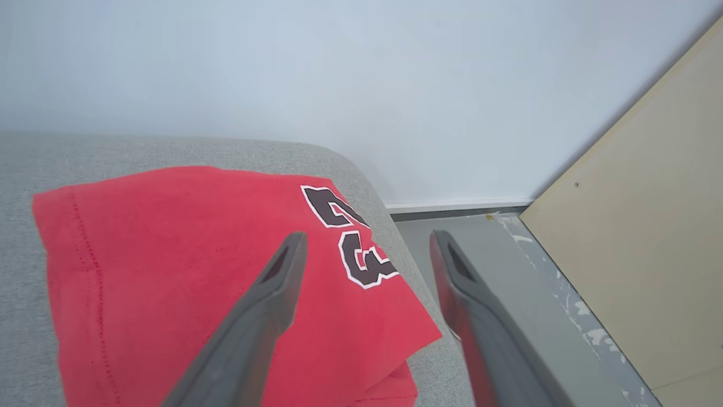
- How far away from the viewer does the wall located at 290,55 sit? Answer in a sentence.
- In camera coordinates, the wall located at 290,55 has a depth of 0.436 m.
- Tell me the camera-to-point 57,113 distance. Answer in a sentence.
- The depth of point 57,113 is 0.387 m.
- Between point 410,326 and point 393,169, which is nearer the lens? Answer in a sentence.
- Between point 393,169 and point 410,326, the one that comes first in depth is point 410,326.
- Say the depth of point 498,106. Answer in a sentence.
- The estimated depth of point 498,106 from the camera is 0.621 m.
